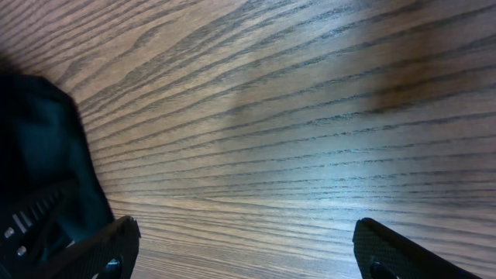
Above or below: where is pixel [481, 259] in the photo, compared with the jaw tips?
below
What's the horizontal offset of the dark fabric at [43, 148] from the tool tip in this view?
left: 17.2 centimetres
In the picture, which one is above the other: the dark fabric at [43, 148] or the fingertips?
the dark fabric at [43, 148]
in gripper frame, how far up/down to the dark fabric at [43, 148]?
down: 2.4 centimetres
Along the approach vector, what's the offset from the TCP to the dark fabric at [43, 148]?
11.6 centimetres
